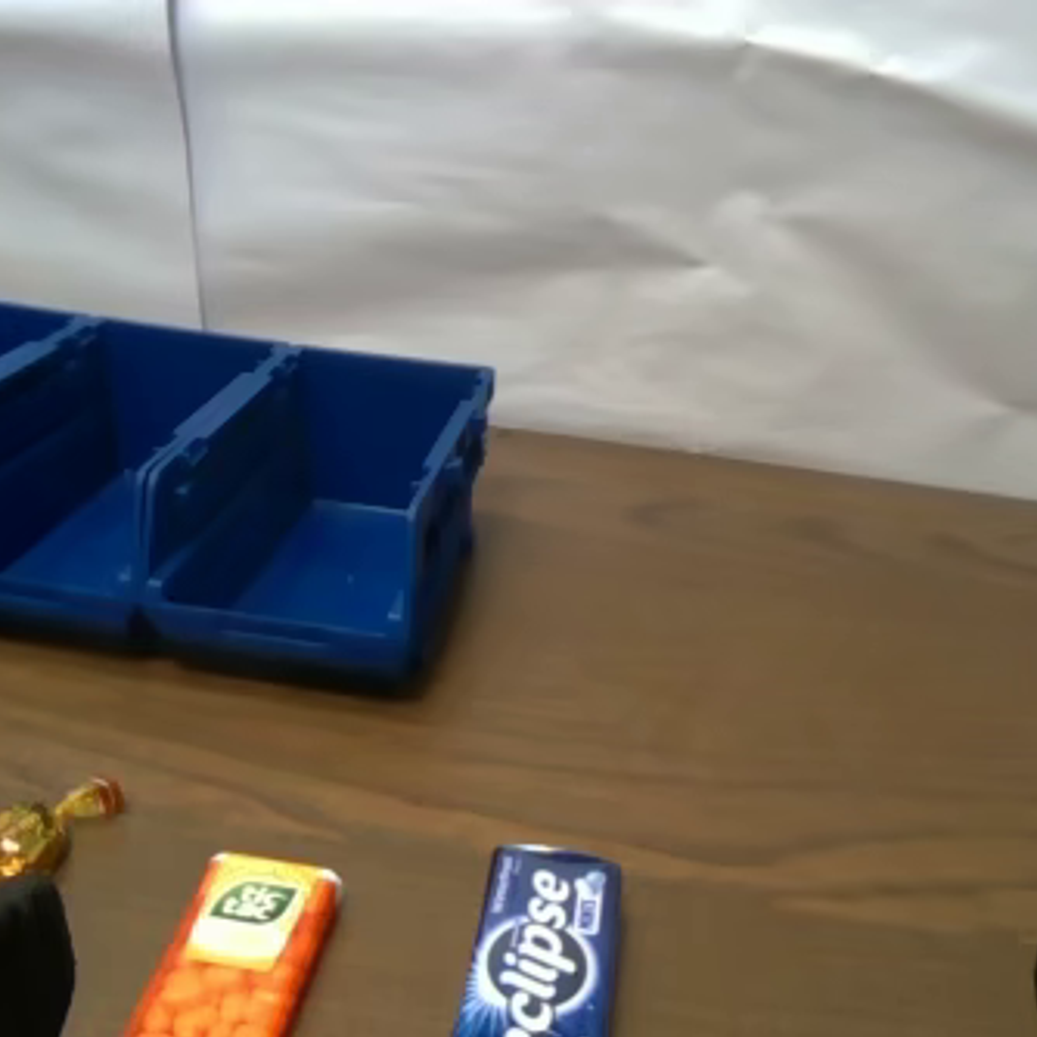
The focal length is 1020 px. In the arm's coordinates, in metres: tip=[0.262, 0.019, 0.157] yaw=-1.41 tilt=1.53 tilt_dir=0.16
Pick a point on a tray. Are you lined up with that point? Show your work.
Tray: at (45, 467)
Going straight down, the gripper lands: below the image
Gap right in the image ≈ -0.229 m
Gap up in the image ≈ 0.336 m
Image right, in the arm's axes = (cos(yaw), sin(yaw)) = (cos(-1.41), sin(-1.41)) = (0.160, -0.987)
Image up, in the arm's axes = (-sin(yaw), cos(yaw)) = (0.987, 0.160)
Move = gap right × image right + gap up × image up = -0.229 × (0.160, -0.987) + 0.336 × (0.987, 0.160) = (0.295, 0.280) m
Target = tip + move = (0.262, 0.019) + (0.295, 0.280) = (0.557, 0.299) m
Distance to move = √(0.295² + 0.280²) = 0.407 m
Lined up (within 0.02 m)? 0.407 ≥ 0.02, so no
